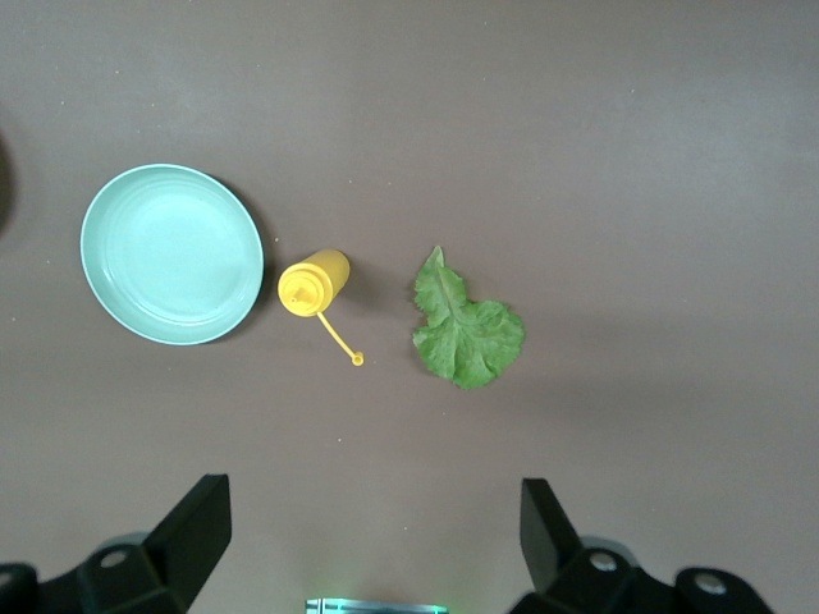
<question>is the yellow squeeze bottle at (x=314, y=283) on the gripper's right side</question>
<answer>nope</answer>
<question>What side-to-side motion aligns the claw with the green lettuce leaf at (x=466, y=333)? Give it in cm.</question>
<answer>7.7 cm right</answer>
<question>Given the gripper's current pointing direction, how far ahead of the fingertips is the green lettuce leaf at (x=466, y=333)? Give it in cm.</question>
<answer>41.0 cm</answer>
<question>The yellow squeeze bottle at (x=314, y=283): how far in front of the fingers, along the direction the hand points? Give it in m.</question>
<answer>0.261 m</answer>
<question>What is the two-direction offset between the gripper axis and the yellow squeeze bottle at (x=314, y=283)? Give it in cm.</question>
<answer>6.9 cm left, 5.2 cm up</answer>
